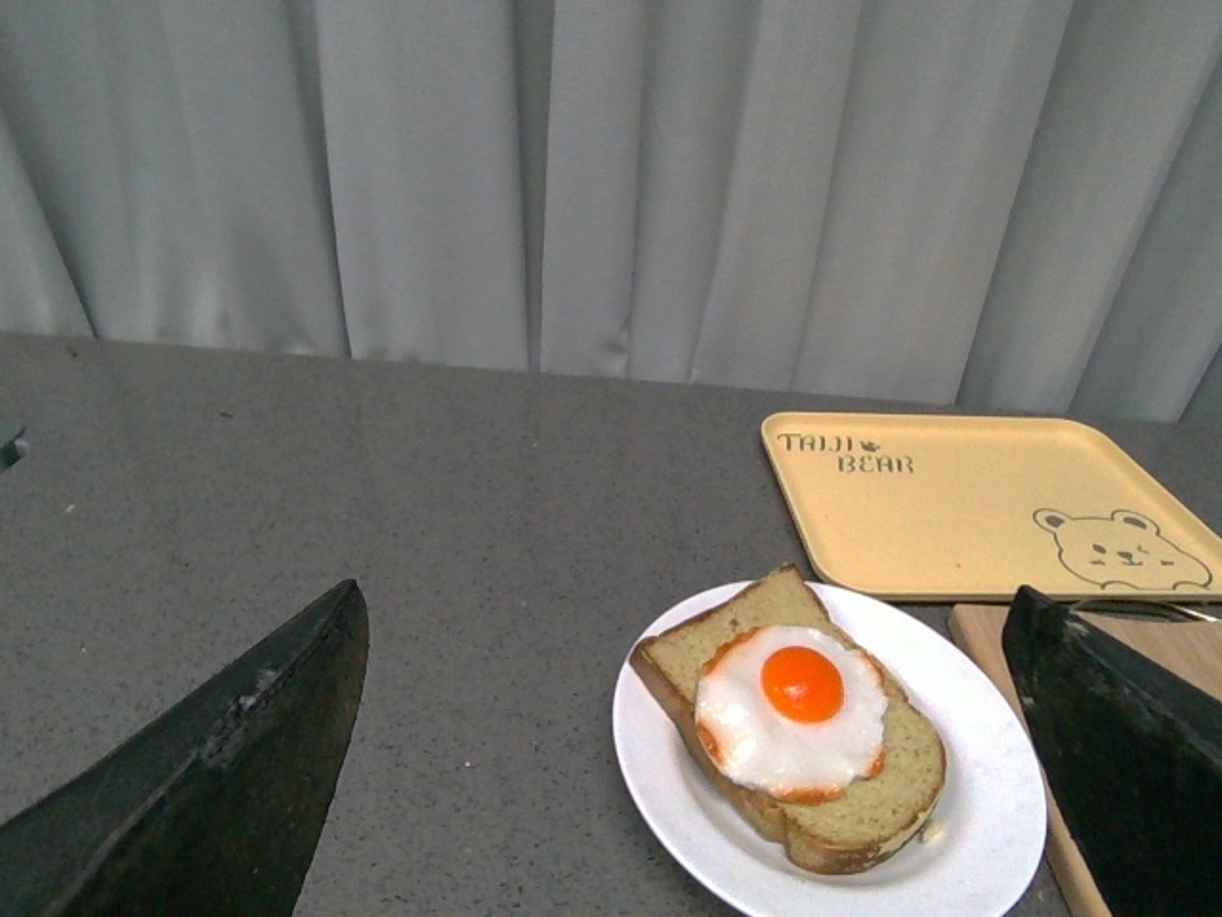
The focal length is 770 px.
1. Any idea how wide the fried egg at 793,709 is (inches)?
around 3.4 inches
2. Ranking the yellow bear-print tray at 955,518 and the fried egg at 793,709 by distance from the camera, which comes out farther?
the yellow bear-print tray
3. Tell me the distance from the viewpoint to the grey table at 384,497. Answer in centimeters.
around 55.9 centimeters
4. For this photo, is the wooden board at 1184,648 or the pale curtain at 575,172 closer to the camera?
the wooden board
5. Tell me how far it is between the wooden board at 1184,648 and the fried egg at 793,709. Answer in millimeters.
around 295 millimeters
